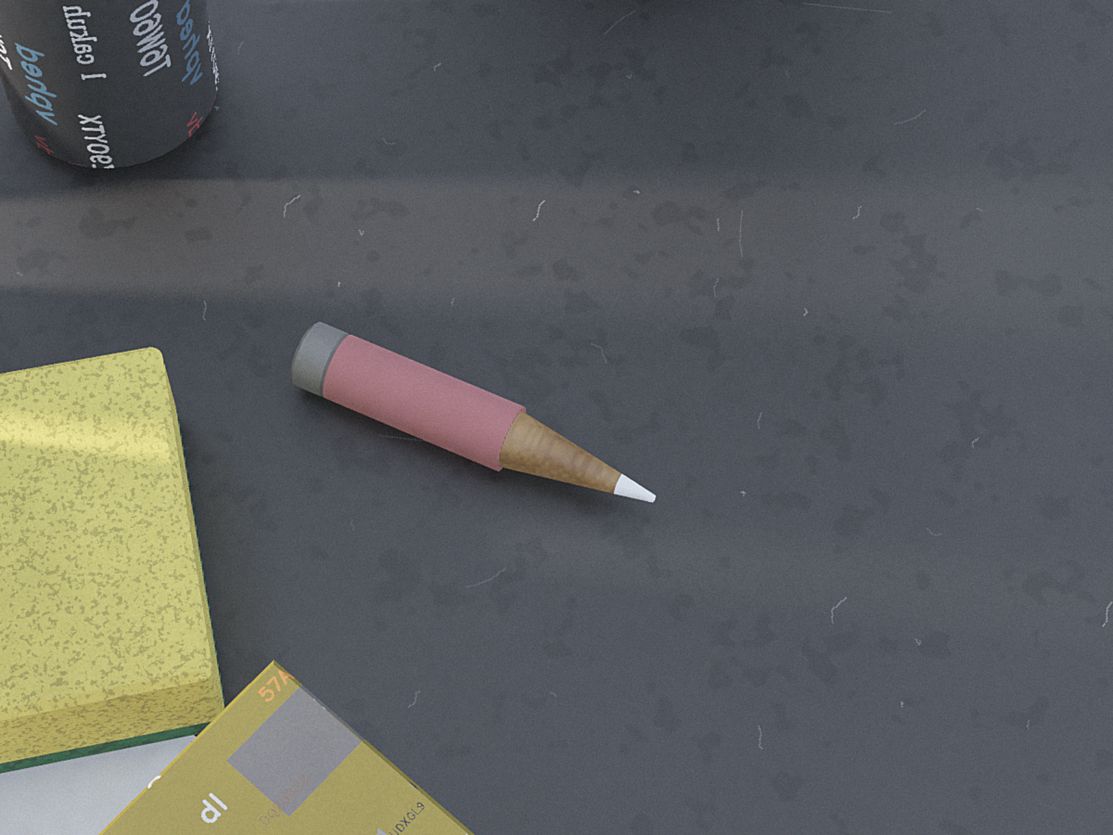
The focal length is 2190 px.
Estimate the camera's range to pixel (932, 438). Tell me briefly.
Looks like 60 centimeters.
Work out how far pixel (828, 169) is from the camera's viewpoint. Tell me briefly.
64 centimeters.
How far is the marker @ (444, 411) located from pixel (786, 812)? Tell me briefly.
The distance is about 14 centimeters.
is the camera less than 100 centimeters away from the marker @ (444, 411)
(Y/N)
Y
